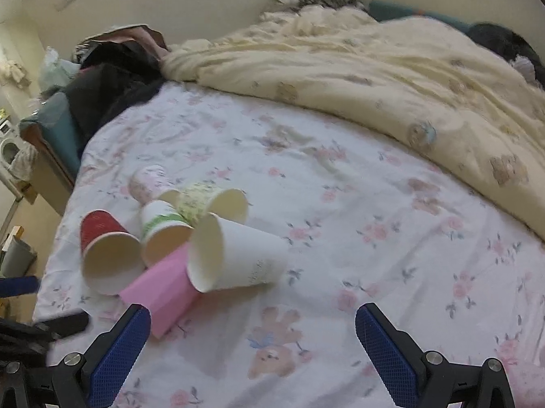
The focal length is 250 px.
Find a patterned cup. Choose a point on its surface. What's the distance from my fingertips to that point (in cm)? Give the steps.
Where the fingertips would meet: at (254, 303), depth ≈ 12.9 cm
Patterned cup: at (198, 200), depth ≈ 28.3 cm
Forward = object depth - fingertip depth = 28.3 - 12.9 = 15.4 cm
Right of the fingertips ≈ -6.4 cm
Down from the fingertips ≈ -7.6 cm
Straight-line distance = √(forward² + right² + down²) = √(15.4² + (-6.4)² + (-7.6)²) = 18.3 cm
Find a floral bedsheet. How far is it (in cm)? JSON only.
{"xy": [261, 392], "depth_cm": 19.1}
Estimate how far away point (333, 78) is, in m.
0.396
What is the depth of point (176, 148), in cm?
47.6
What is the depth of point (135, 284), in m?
0.228
